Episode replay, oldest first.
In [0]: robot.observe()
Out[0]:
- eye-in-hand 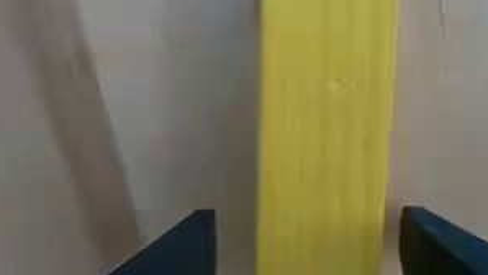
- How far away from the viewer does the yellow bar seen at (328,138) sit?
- 3.7 inches
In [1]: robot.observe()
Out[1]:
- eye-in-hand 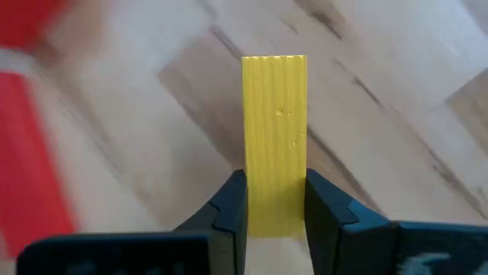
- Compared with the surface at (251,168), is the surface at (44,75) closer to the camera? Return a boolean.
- false
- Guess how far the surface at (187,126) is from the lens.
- 4.9 inches
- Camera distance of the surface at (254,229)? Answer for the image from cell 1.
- 3.7 inches
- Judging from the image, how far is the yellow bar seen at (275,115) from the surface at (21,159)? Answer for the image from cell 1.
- 4.9 inches
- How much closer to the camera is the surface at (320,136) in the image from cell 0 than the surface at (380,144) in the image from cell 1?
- 1.0 inches
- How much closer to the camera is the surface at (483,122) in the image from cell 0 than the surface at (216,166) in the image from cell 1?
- 0.9 inches
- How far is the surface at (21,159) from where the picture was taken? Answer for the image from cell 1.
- 4.7 inches
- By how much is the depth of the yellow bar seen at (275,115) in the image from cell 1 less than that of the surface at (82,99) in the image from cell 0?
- 1.0 inches
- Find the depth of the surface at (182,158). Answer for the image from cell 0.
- 4.5 inches
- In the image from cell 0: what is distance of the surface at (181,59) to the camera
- 4.3 inches
